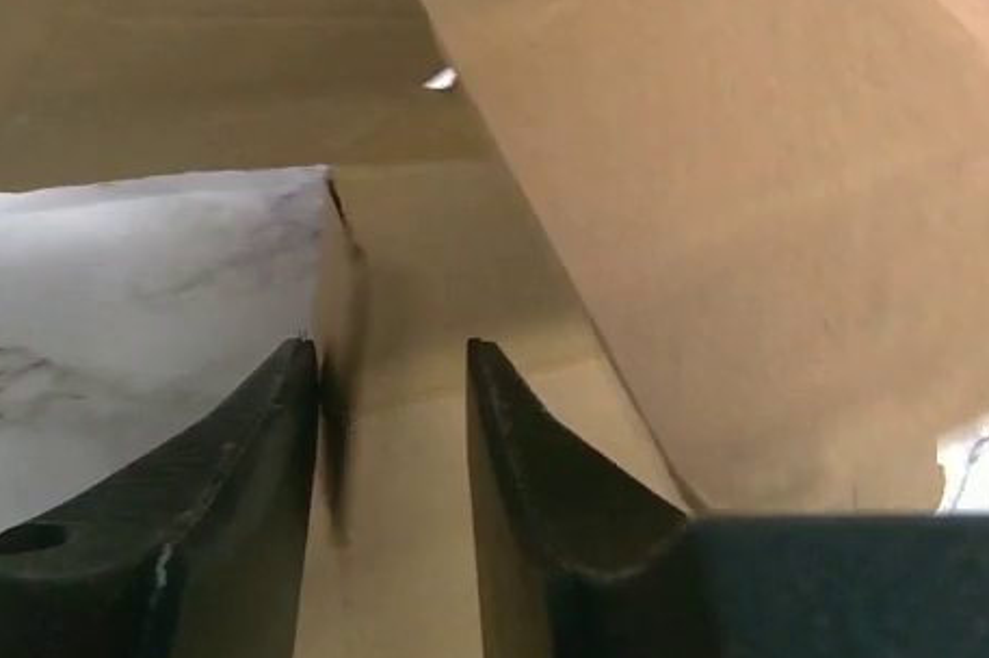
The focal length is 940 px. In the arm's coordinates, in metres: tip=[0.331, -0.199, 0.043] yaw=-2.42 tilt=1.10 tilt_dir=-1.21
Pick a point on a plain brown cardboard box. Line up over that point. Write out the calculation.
Plain brown cardboard box: at (907, 128)
Going straight down, the gripper lands at: (304, 360)
Offset right in the image: about -0.011 m, ignoring height (the point only appears right of the landing spot because of the viewpoint)
Offset up in the image: about 0.018 m
Image right, in the arm's axes = (cos(yaw), sin(yaw)) = (cos(-2.42), sin(-2.42)) = (-0.751, -0.661)
Image up, in the arm's axes = (-sin(yaw), cos(yaw)) = (0.661, -0.751)
Move = offset right * image right + offset up * image up = -0.011 * (-0.751, -0.661) + 0.018 * (0.661, -0.751) = (0.020, -0.006) m
Target = tip + move = (0.331, -0.199) + (0.020, -0.006) = (0.351, -0.205) m
Length of the move = sqrt(0.020^2 + (-0.006)^2) = 0.021 m
Lined up before the move (within 0.02 m)? 0.021 >= 0.02, so no
